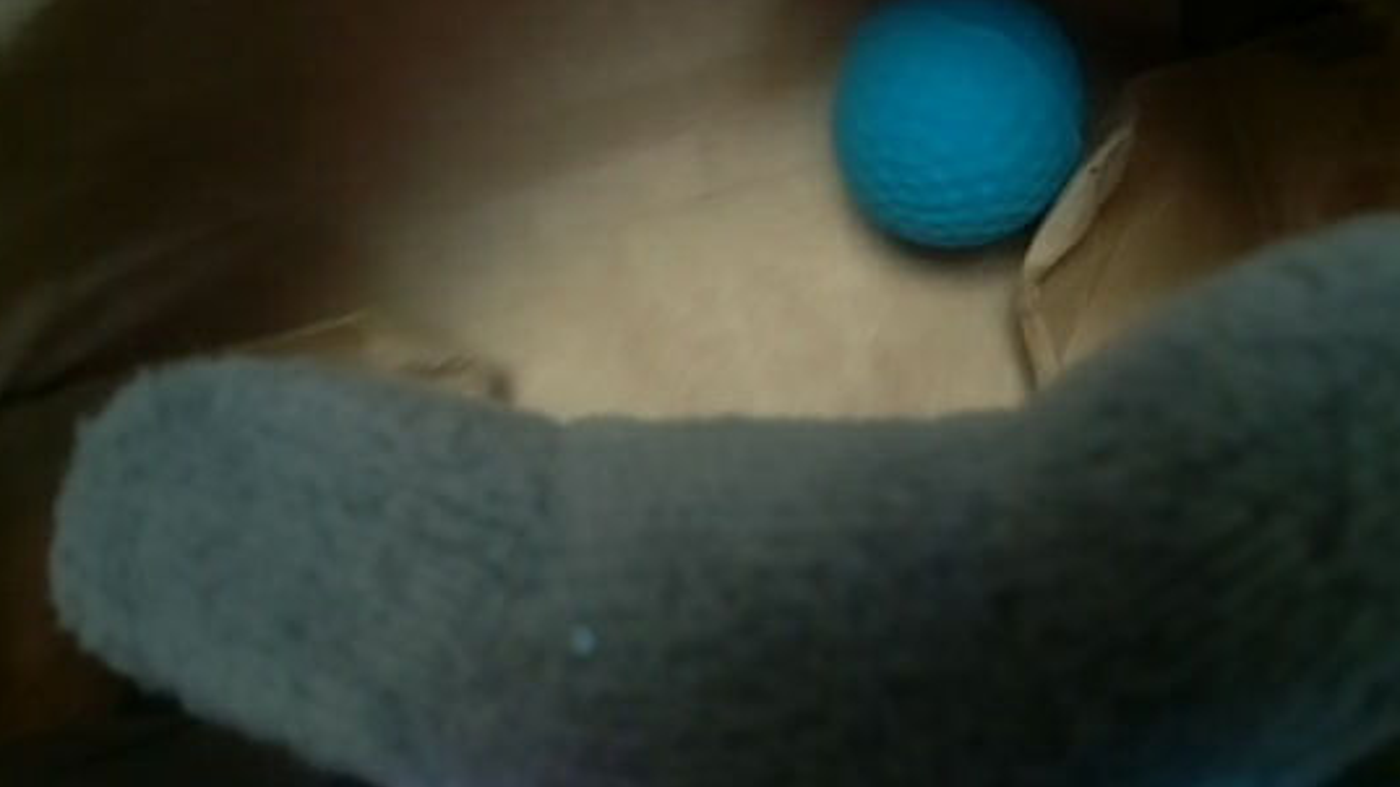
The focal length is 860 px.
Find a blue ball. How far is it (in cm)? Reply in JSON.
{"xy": [958, 102], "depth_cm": 12.8}
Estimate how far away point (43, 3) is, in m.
0.07
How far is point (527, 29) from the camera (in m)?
0.14
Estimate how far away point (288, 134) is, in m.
0.14
